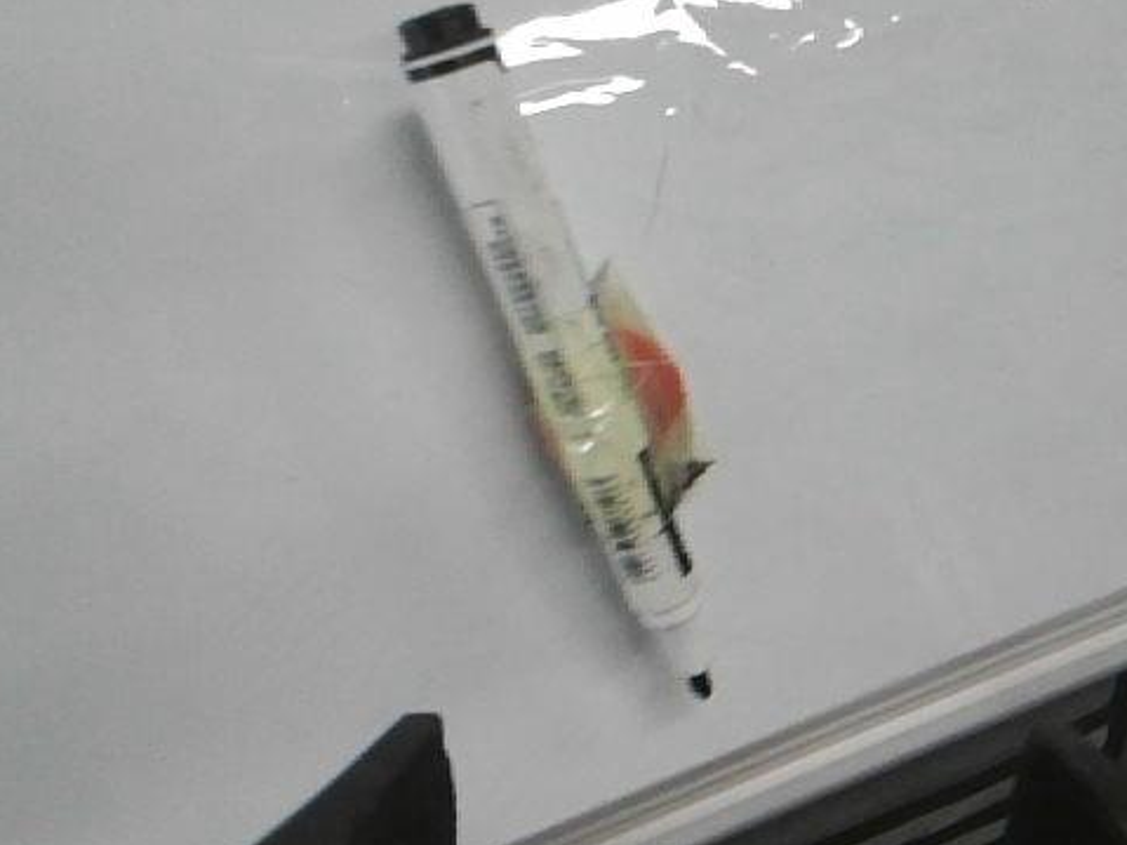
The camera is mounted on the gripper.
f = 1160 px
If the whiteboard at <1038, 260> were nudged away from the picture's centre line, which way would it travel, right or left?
right
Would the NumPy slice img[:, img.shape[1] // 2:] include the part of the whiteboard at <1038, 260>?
yes
